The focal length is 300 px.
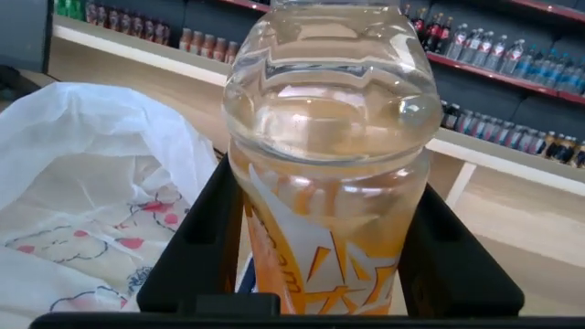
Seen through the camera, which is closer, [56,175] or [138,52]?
[56,175]

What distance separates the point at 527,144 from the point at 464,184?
154.2 centimetres

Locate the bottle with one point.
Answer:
(330,164)

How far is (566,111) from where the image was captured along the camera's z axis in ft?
5.639

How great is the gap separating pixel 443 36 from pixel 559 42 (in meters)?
0.599

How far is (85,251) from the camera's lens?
322 mm

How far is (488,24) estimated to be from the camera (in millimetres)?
1610

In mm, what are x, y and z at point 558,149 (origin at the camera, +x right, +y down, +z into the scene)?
(1409, -81, 1576)

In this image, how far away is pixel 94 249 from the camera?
0.327 meters

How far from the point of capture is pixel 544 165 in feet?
1.646

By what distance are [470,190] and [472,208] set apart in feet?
0.125

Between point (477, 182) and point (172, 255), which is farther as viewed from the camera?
point (477, 182)

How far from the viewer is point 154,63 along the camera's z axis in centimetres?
48.6

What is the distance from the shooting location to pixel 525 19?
157.6 centimetres

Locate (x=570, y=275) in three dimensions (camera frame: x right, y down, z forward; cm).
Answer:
(49.3, 19.6, 52.9)

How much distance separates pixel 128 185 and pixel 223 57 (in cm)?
149.7

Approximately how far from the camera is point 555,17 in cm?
153.5
